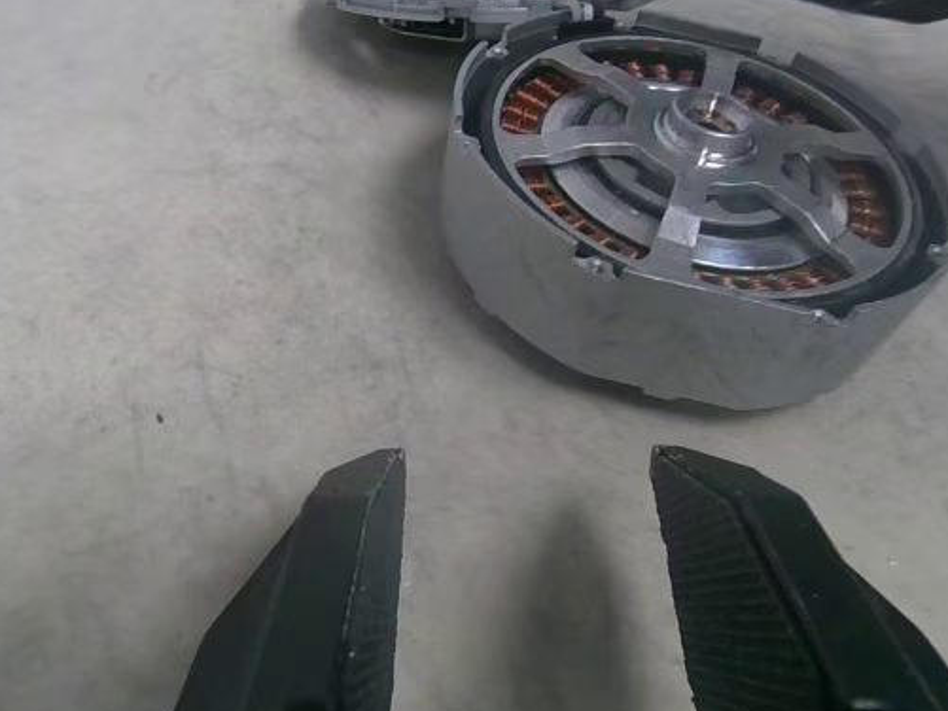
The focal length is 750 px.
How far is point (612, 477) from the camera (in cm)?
9.4
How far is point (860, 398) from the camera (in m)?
0.113
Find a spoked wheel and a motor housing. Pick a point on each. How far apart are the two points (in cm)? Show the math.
Spoked wheel: pixel (701, 161), depth ≈ 12.8 cm
Motor housing: pixel (674, 311), depth ≈ 8.6 cm
Offset in the image plane ≈ 3.6 cm
Depth offset = 12.8 − 8.6 = 4.2 cm
Distance = √(offset in the image plane² + depth offset²) = √(3.6² + 4.2²) = 5.5 cm
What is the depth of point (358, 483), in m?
0.097
